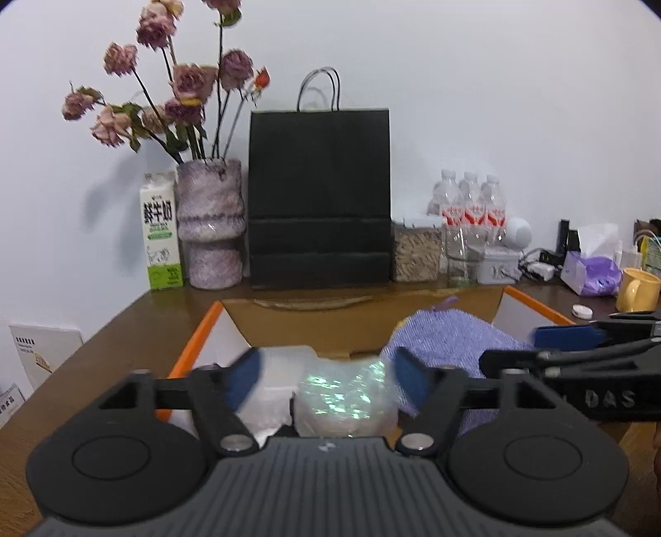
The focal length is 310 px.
Q1. Between pixel (319, 305) and pixel (339, 226), which is at greater depth?
A1. pixel (339, 226)

Q2. Between pixel (71, 314) and pixel (242, 99), which is at greater depth?
A2. pixel (71, 314)

Q3. How far into the scene is pixel (452, 150), counting from the camera (centimeters)? A rough figure will do. Leave out the unit.
A3. 63

